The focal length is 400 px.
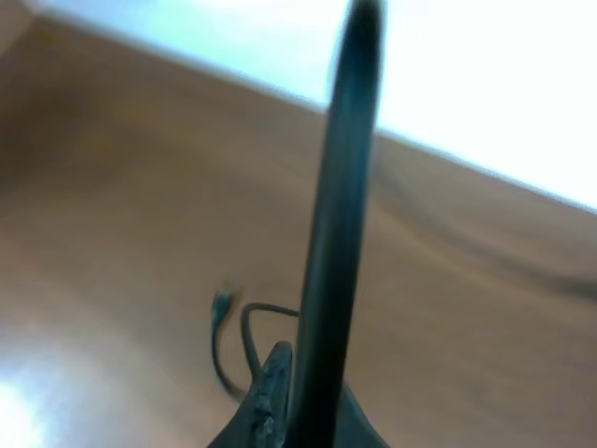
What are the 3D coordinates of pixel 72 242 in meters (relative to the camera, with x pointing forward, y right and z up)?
(0.617, -0.343, -0.027)

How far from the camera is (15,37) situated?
0.844 metres

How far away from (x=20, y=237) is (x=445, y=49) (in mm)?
665

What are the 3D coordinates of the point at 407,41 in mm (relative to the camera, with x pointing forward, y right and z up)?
(432, 118, 197)

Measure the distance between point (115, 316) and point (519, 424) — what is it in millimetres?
507

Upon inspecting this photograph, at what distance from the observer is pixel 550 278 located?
465 millimetres

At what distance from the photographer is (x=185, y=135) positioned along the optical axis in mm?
657

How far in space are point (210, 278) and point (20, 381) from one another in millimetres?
289

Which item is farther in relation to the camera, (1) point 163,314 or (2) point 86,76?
(2) point 86,76

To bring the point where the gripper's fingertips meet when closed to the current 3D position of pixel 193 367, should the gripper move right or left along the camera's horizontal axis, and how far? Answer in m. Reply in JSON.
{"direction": "left", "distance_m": 0.132}

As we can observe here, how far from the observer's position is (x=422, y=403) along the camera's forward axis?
0.439 m

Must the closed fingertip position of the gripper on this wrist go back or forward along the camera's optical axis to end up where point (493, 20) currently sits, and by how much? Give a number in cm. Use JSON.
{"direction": "forward", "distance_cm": 26.2}

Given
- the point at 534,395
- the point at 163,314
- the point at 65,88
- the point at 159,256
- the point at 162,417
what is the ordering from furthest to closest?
the point at 65,88, the point at 159,256, the point at 163,314, the point at 162,417, the point at 534,395

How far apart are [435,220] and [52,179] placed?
2.003 feet

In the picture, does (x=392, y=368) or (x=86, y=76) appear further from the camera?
(x=86, y=76)

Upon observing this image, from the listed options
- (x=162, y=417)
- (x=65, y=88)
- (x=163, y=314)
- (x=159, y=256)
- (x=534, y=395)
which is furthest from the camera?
(x=65, y=88)

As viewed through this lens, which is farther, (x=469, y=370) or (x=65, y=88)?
(x=65, y=88)

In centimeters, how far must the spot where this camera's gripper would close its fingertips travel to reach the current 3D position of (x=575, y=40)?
38.0

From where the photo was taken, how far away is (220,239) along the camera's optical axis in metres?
0.570

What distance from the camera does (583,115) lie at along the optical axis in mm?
386

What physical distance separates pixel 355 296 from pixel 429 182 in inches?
7.31

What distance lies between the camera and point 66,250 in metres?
0.613

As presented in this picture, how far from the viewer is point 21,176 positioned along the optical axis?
2.270 ft

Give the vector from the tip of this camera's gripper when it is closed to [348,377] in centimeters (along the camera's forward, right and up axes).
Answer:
(37.0, 5.7, -14.3)

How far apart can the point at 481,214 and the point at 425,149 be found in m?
0.119

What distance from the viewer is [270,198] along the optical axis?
0.580 metres

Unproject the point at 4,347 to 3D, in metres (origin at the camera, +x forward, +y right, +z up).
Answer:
(0.569, -0.413, -0.174)
